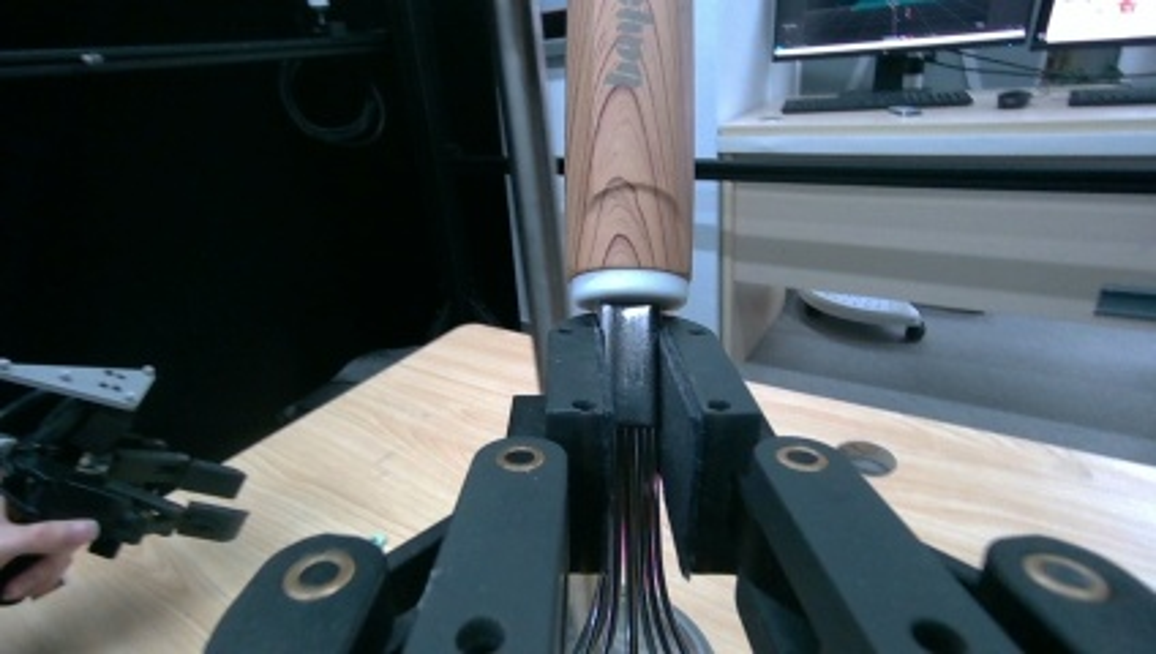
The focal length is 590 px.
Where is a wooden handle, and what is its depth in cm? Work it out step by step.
Position in the image: (628, 34)
Edge pixels: (568, 138), (691, 138)
Apparent size = 691 - 568 = 123 px
True size ≈ 2.4 cm
Depth = focal length · true size / apparent size = 590 · 2.4 / 123 = 11.5 cm
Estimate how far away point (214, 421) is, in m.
1.46
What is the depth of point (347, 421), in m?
0.66
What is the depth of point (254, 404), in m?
1.54
